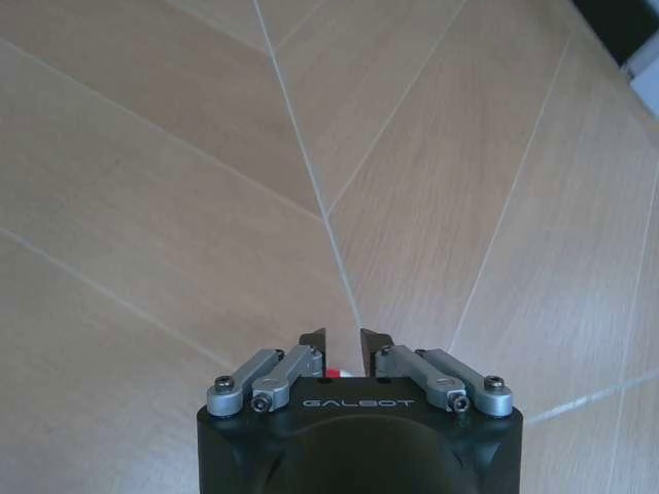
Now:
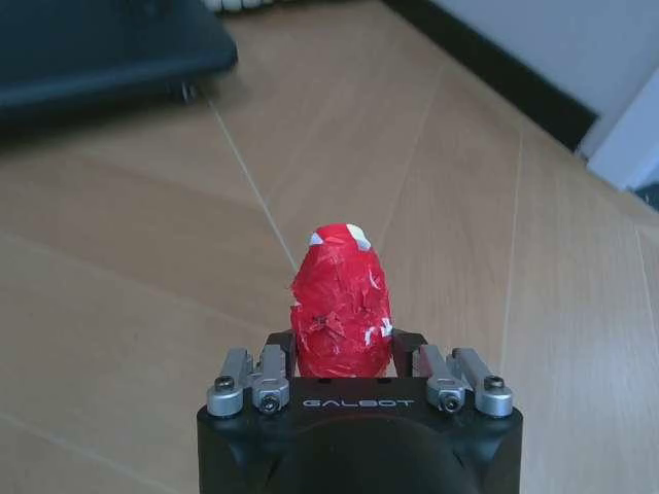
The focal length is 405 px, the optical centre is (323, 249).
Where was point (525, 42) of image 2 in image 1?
out of view
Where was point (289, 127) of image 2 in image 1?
out of view
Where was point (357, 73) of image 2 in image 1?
out of view
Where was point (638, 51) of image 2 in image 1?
out of view
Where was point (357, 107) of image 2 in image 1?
out of view
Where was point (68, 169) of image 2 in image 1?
out of view
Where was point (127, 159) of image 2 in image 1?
out of view
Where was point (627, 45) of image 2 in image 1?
out of view
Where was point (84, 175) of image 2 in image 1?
out of view
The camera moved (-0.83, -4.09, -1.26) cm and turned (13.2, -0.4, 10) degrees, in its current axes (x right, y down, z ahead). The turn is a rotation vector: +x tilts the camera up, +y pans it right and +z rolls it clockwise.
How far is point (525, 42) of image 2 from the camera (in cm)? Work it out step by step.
Same point in image 1: out of view, so can't triangulate
Estimated depth ≈ 65.2 cm
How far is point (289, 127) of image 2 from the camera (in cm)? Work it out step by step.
Same point in image 1: out of view, so can't triangulate
Estimated depth ≈ 56.4 cm
